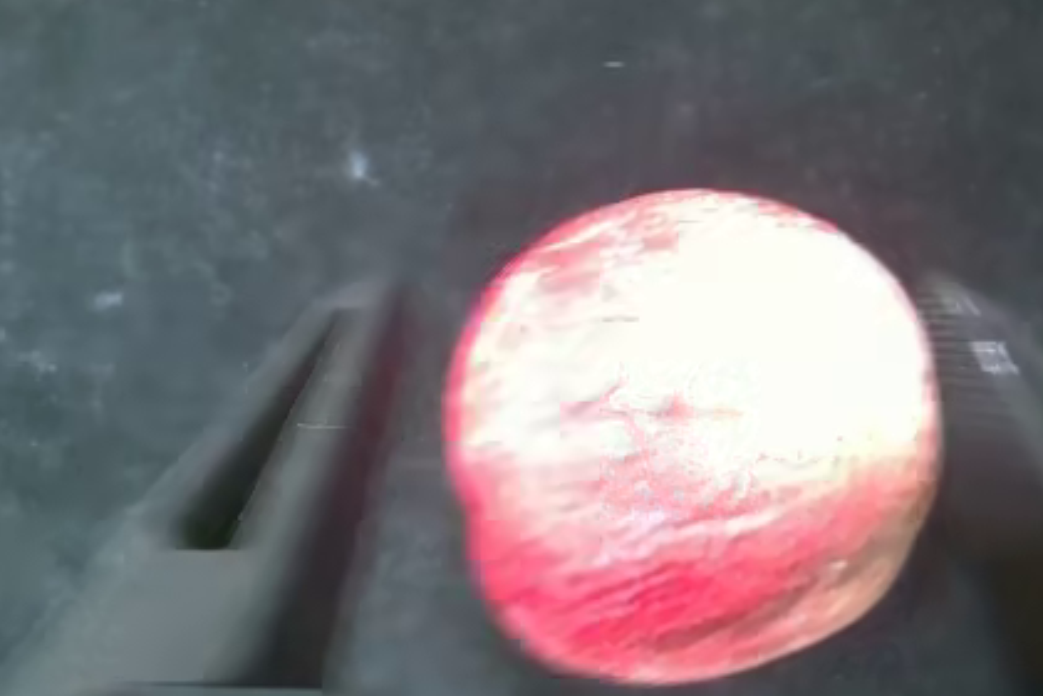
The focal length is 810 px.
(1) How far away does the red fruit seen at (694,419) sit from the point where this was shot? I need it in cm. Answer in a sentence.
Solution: From where the picture was taken, the red fruit seen at (694,419) is about 9.5 centimeters away.
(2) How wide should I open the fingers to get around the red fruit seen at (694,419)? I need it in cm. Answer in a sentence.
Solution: The physical width of the red fruit seen at (694,419) comes out to 6.4 centimeters.
